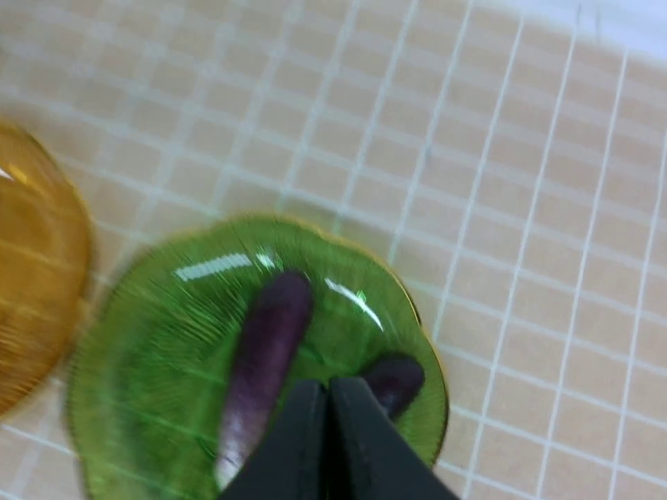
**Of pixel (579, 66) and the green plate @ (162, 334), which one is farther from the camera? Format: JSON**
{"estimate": "pixel (579, 66)"}

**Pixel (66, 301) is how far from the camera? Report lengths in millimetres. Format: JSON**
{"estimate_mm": 442}

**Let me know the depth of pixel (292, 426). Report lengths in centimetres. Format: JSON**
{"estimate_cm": 9}

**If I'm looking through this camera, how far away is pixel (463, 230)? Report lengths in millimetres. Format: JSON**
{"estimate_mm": 514}

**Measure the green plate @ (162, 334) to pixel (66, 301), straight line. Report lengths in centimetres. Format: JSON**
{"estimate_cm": 7}

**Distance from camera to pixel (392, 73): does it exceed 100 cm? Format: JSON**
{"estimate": false}

